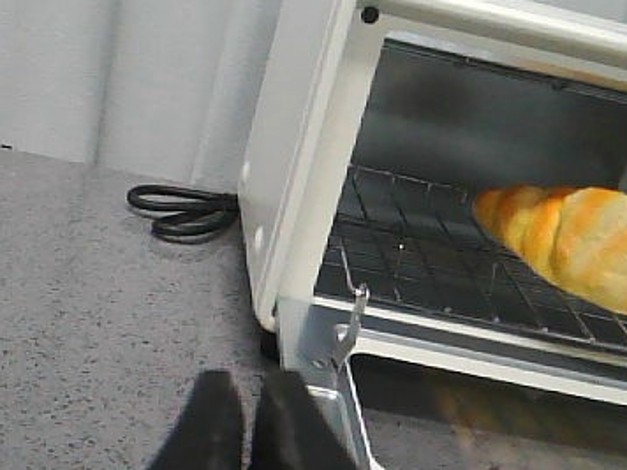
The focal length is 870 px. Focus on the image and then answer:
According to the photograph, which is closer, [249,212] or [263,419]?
[263,419]

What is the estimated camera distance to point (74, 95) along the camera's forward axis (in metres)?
0.660

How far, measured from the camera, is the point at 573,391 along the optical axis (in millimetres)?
439

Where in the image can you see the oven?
[305, 132]

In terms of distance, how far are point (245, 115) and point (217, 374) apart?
0.585m

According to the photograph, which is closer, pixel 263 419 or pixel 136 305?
pixel 263 419

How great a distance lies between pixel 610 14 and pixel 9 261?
0.496 m

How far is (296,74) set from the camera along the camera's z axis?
0.448 m

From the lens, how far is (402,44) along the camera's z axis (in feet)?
1.327

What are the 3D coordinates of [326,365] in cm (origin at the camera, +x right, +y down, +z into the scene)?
(0.6, 5.8, 39.2)

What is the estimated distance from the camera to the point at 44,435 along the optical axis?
0.357 meters

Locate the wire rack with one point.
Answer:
(428, 263)

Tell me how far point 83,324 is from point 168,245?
13.2 centimetres

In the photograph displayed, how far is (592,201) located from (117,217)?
1.018ft

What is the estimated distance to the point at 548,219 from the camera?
1.480 ft

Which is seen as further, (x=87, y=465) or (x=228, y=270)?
(x=228, y=270)

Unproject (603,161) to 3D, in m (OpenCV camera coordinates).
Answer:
(0.213, -0.055, 0.660)

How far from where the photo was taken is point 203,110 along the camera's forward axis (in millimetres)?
690

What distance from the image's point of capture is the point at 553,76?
422 millimetres

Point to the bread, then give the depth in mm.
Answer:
(624, 263), 432 mm
